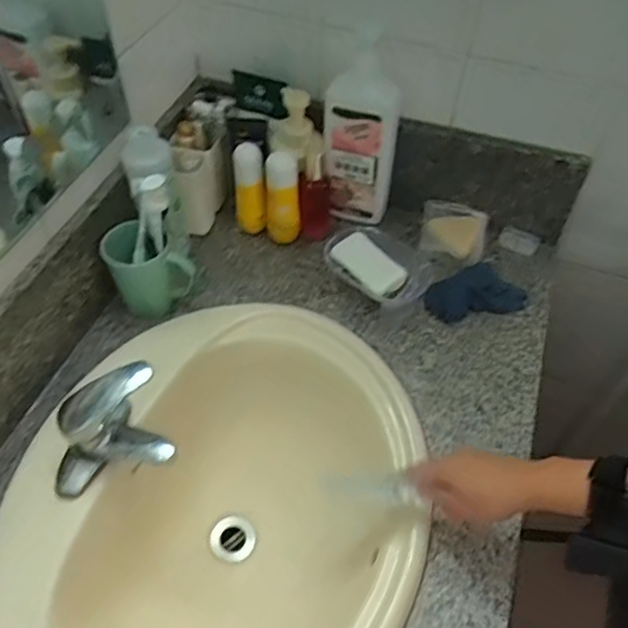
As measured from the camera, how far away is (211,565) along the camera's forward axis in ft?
2.46

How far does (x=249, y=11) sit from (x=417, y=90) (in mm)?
278

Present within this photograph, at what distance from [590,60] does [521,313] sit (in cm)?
32.9

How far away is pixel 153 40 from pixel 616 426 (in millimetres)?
1075

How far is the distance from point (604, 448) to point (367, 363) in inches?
29.29

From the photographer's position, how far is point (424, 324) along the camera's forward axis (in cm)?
80.9

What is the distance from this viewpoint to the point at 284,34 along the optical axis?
0.80 m

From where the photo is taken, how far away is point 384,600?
1.983 ft

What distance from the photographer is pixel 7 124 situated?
3.443 feet

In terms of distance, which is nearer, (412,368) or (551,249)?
(412,368)

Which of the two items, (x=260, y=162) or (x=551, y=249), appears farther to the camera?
(x=551, y=249)

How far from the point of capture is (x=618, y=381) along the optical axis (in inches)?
42.89

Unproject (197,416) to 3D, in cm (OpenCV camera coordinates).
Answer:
(-14.9, 13.1, 76.4)

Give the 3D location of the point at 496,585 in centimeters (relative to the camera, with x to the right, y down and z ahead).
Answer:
(18.7, 27.8, 61.0)

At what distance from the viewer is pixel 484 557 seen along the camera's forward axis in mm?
626

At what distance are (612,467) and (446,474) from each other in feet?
0.46

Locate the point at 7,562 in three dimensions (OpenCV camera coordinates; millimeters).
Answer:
(-308, 250, 599)

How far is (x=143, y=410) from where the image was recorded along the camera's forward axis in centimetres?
76.0

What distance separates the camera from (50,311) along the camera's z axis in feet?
2.33

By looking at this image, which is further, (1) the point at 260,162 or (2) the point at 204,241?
(2) the point at 204,241

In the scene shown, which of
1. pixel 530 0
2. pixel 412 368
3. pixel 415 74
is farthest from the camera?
pixel 415 74

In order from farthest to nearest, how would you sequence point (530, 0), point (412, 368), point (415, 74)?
point (415, 74), point (412, 368), point (530, 0)

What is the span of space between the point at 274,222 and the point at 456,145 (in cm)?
27.7
